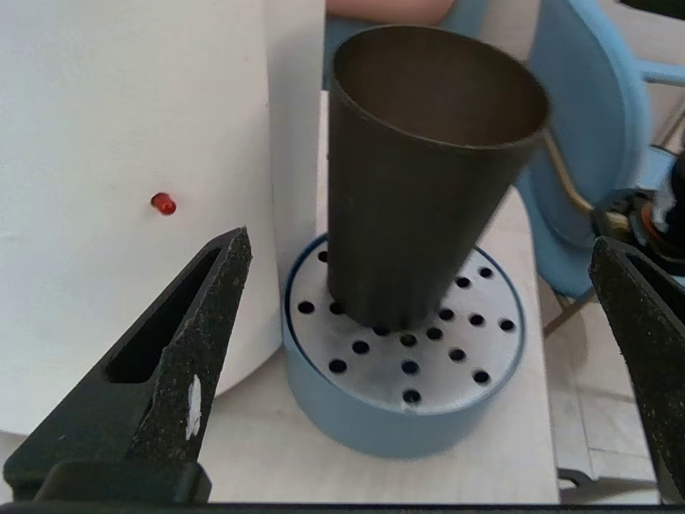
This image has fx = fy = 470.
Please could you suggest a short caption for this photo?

Dark cup between gripper fingers

Depth of the surface at (29, 378) from the viewer? Answer in a sentence.

From where the picture was taken, the surface at (29, 378) is about 188 mm away.

Of the cup at (414, 186) and the surface at (474, 417), which has the smaller depth? Answer in a sentence.

Comparing the cup at (414, 186) and the surface at (474, 417), the smaller distance from the camera belongs to the cup at (414, 186).

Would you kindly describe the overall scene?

A dark cup stands on a round perforated metal plate with a blue rim, beside a large white object with a small red spot on it. Black gripper fingers come in from both sides of the view. Blue chairs and a pale tiled floor can be seen in the background.

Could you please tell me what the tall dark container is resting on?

It is resting on a round metal plate with holes, set in a blue base.

